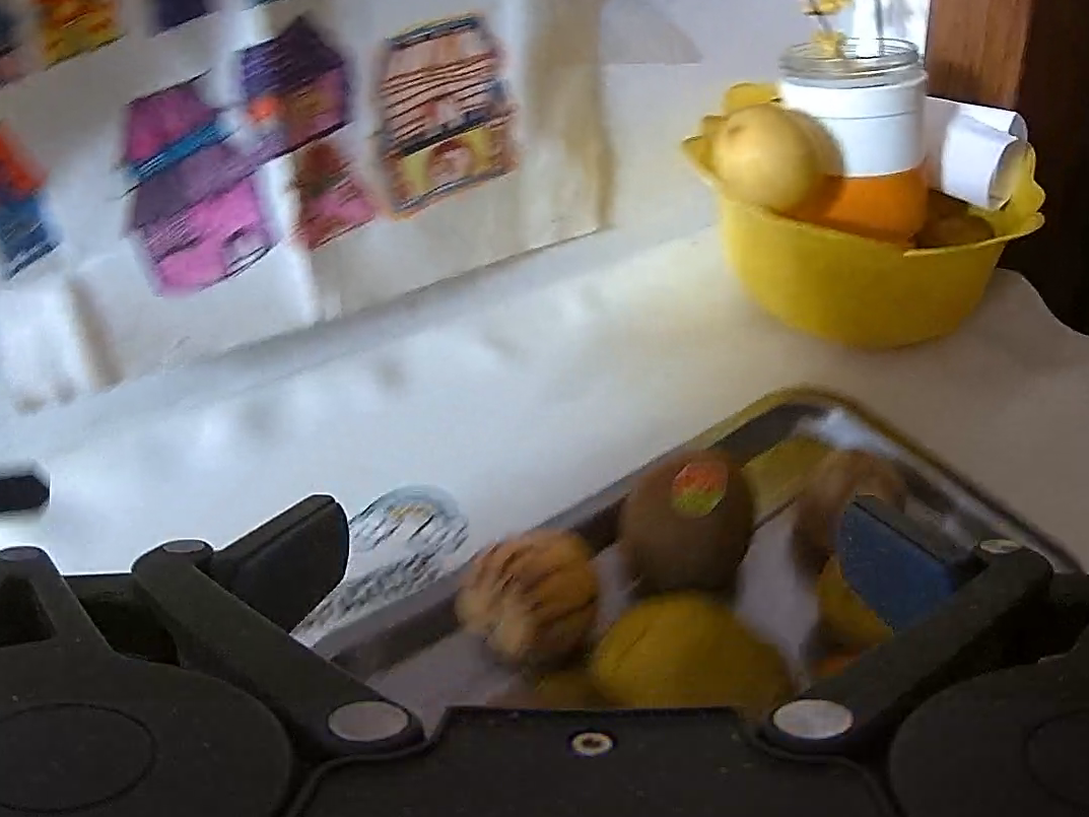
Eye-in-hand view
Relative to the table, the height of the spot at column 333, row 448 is 0 inches.
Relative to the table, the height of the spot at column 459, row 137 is 5 inches.
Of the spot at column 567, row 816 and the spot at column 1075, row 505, the spot at column 567, row 816 is higher.
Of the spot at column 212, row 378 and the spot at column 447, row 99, the spot at column 447, row 99 is higher.
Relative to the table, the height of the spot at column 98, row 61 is 8 inches.
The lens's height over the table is 11 inches.
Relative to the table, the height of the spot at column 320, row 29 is 8 inches.
